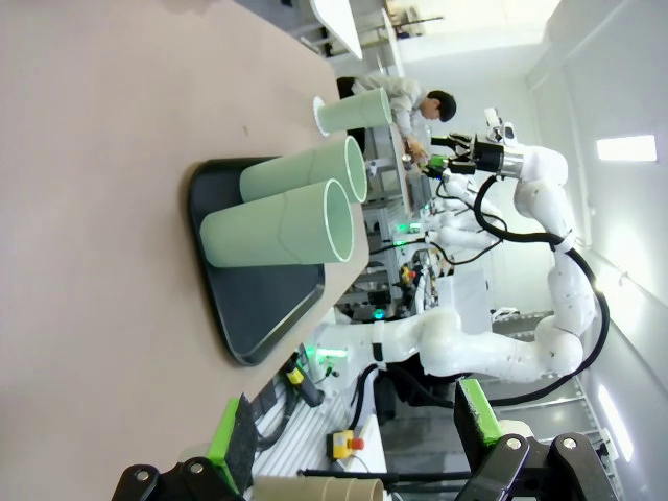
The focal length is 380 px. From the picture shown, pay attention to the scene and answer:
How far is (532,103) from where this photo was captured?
4449mm

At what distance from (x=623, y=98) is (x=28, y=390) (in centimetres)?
370.6

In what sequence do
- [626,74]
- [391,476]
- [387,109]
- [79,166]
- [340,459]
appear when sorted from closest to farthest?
[79,166]
[391,476]
[387,109]
[340,459]
[626,74]

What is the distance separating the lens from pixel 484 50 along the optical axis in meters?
3.53

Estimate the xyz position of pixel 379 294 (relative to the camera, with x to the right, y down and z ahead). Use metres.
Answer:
(0.317, 0.268, 2.636)

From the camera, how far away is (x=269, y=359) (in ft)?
1.71

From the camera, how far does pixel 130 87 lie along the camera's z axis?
0.32m

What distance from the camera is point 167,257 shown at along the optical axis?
365 millimetres

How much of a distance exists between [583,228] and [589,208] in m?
0.28

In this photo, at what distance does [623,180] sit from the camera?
8.615ft

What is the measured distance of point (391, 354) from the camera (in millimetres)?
938

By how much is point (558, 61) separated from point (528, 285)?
3.11 meters

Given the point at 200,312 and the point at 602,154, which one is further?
the point at 602,154

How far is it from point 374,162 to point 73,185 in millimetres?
2072

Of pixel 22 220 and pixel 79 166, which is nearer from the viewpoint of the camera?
pixel 22 220

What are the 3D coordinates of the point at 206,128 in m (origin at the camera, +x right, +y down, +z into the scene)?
(-0.161, -0.161, 0.444)

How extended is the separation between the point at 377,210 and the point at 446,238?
18.74 inches

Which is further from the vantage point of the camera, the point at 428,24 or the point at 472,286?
the point at 428,24

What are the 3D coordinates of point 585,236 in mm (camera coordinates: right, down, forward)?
(2787, -222, 3583)

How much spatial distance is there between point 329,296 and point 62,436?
59.3 centimetres

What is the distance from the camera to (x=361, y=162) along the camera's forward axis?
0.52 m

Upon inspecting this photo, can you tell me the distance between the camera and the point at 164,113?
1.219 feet

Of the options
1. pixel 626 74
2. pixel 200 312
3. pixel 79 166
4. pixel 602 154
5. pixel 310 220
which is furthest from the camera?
pixel 602 154
